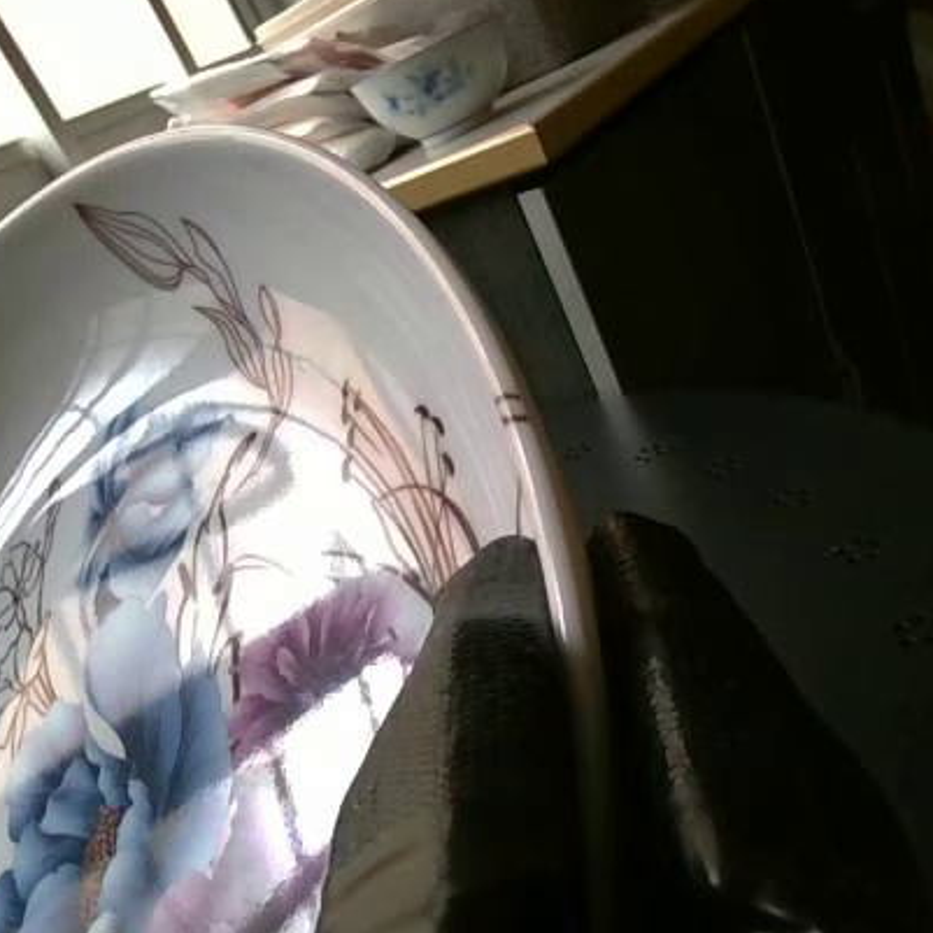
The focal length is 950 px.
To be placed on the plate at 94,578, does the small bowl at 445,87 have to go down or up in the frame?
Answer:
down
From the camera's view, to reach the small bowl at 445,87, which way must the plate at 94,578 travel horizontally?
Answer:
right
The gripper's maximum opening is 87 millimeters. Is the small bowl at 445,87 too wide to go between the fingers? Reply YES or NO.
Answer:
NO
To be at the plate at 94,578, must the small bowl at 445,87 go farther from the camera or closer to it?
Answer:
closer
